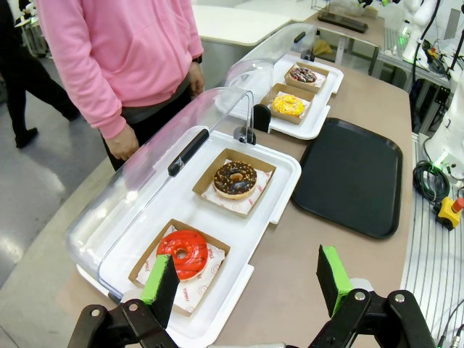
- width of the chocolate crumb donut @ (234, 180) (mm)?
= 90
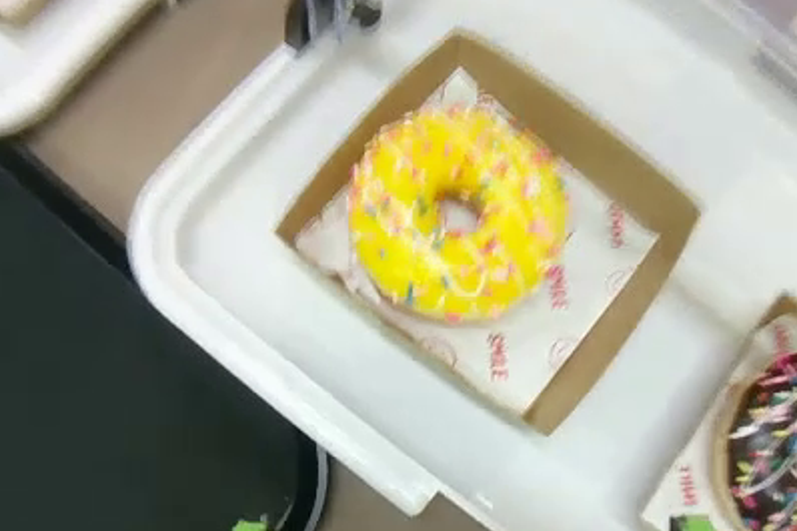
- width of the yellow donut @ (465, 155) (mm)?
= 90
